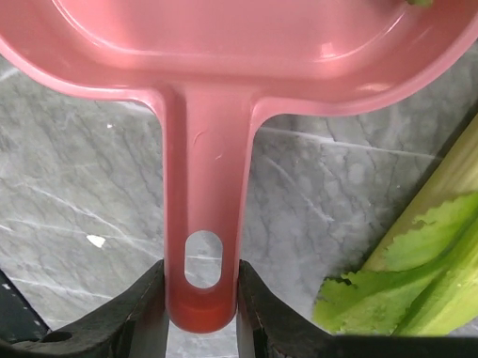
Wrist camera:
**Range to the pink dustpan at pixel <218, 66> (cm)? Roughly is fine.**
Roughly 13 cm.

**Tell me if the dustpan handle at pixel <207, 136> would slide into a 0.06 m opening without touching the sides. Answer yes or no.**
Yes.

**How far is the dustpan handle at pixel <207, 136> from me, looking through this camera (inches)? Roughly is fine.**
Roughly 5 in.

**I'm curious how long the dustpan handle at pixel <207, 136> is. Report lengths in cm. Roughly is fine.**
Roughly 9 cm.

